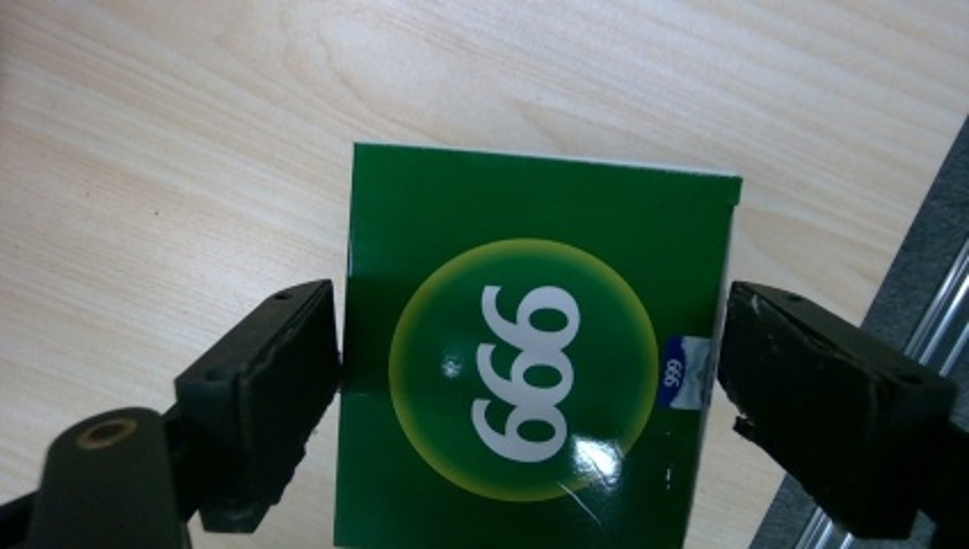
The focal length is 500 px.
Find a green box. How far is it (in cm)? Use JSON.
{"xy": [535, 264], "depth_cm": 8.3}
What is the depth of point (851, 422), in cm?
6.4
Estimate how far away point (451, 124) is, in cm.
16.8
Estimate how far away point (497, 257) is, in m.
0.083
